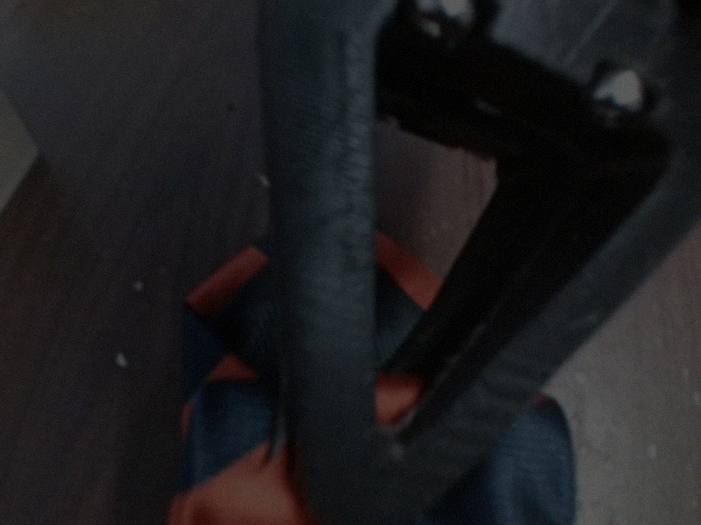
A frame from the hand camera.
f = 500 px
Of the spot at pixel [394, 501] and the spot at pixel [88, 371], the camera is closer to the spot at pixel [394, 501].
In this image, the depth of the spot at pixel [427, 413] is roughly 6.1 cm.
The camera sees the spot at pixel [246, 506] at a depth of 5.9 cm.
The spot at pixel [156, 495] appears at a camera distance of 10.3 cm.
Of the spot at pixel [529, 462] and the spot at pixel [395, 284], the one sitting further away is the spot at pixel [395, 284].
